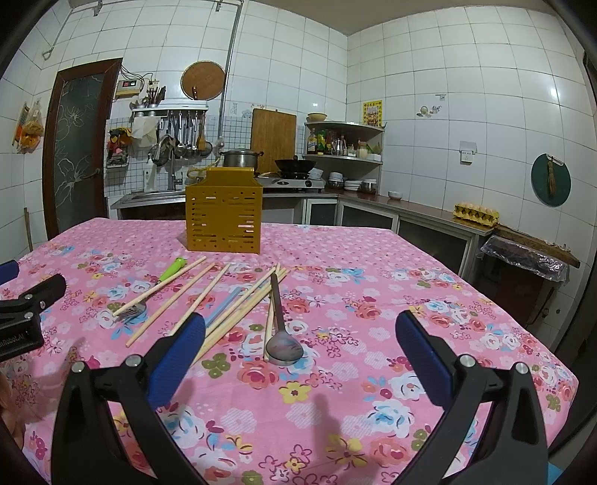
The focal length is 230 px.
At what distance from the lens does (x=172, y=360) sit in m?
0.070

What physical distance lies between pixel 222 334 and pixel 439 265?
470 mm

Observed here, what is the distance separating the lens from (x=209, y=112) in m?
1.482

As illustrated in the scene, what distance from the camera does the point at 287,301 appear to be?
0.297 m

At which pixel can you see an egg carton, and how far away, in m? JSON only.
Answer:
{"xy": [476, 213], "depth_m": 1.076}

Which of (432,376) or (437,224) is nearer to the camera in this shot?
(432,376)

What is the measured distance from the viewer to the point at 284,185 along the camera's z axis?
149.4 cm

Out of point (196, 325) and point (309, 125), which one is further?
point (309, 125)

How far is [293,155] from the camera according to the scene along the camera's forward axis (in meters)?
1.995

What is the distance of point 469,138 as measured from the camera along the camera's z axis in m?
1.208

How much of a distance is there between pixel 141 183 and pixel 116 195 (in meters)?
0.234

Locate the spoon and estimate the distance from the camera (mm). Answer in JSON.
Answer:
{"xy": [285, 348], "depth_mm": 203}

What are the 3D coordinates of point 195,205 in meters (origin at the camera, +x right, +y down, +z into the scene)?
(-0.197, -0.076, 0.403)

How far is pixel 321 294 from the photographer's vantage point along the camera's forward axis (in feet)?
1.056

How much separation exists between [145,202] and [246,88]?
1294 millimetres

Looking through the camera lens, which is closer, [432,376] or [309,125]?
[432,376]

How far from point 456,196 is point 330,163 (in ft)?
4.050

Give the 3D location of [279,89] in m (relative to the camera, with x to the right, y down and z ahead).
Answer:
(-0.177, -1.412, 1.734)

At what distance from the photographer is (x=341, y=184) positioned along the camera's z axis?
2180 millimetres

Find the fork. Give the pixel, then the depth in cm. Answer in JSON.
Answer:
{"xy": [172, 269], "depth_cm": 33.0}
